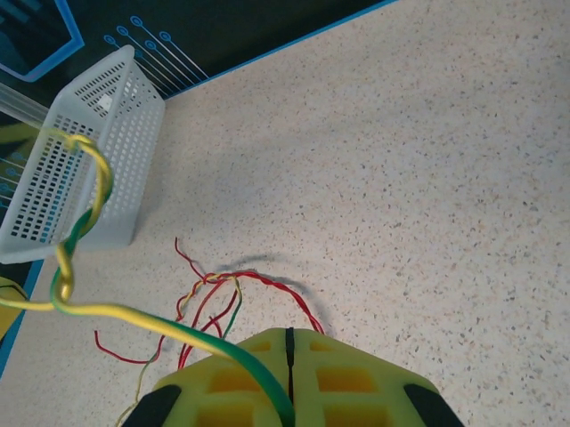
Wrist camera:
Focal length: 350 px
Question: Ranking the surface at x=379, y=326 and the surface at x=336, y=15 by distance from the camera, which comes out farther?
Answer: the surface at x=336, y=15

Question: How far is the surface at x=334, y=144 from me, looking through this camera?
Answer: ~0.384m

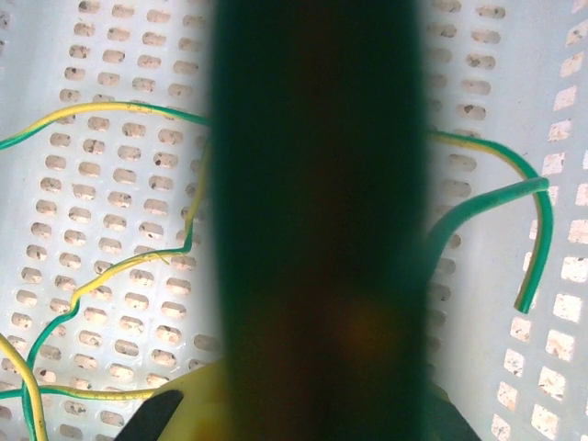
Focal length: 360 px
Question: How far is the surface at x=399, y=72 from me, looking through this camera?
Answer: ~0.128m

